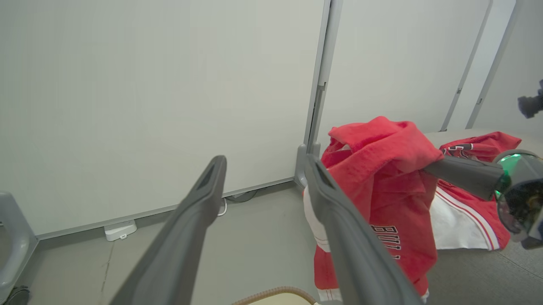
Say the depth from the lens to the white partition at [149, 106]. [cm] 57.8 cm
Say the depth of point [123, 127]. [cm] 57.0 cm
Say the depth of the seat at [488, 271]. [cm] 30.9 cm
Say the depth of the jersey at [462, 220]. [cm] 35.5 cm
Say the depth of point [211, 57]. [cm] 59.9 cm
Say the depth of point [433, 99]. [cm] 119.4 cm
